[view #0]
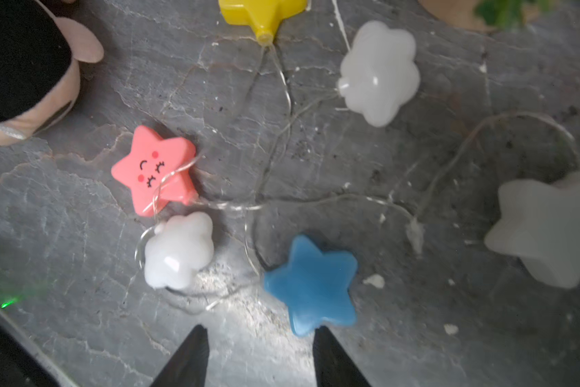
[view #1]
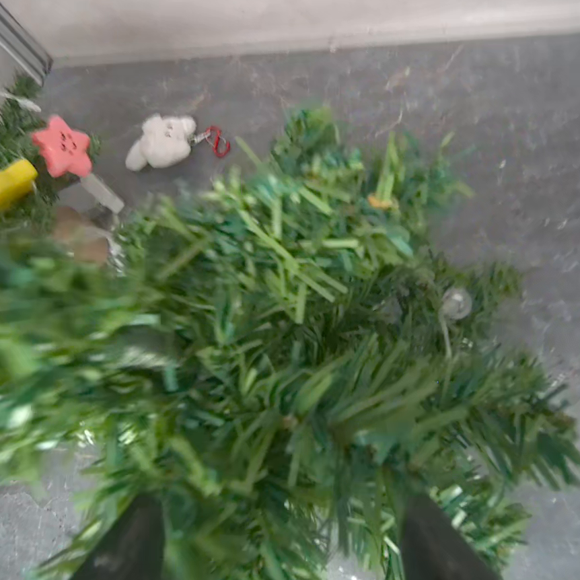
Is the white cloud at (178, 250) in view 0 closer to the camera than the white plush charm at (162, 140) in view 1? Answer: yes
